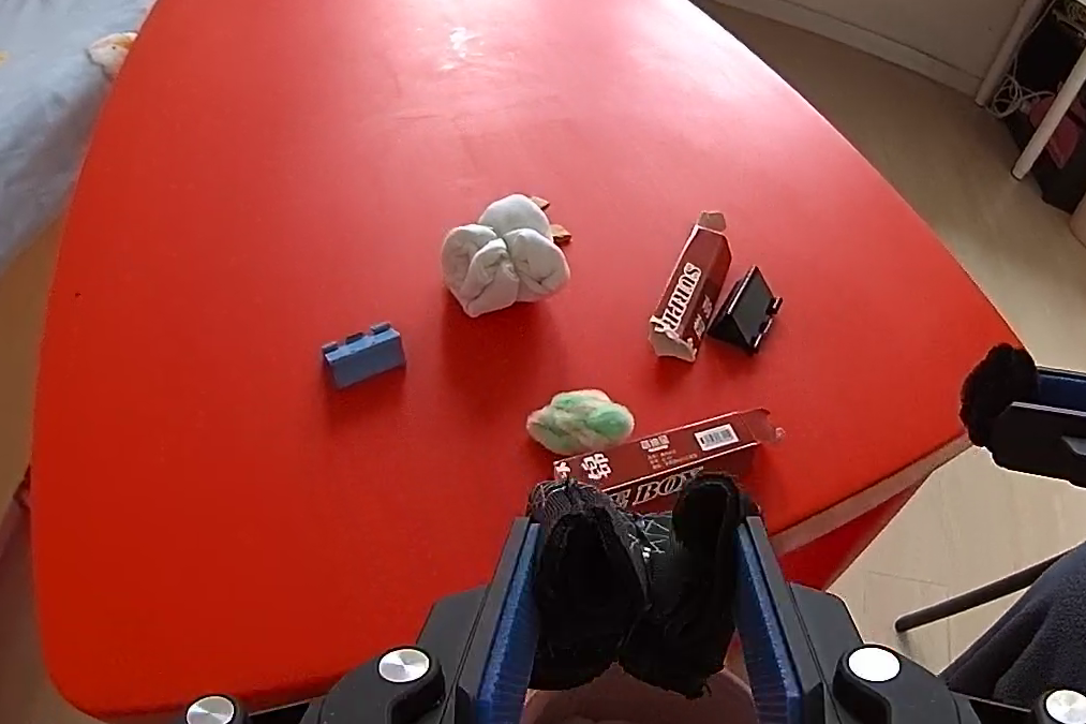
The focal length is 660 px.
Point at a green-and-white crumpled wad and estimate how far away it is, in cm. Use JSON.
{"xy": [581, 415], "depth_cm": 24.6}
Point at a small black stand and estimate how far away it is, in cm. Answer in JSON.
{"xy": [749, 308], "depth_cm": 30.8}
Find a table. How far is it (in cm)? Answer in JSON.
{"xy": [436, 80], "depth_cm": 40.5}
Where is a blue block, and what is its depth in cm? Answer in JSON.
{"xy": [362, 354], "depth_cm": 24.9}
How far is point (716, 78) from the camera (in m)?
0.480
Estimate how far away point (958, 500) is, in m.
0.891
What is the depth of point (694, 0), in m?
1.845
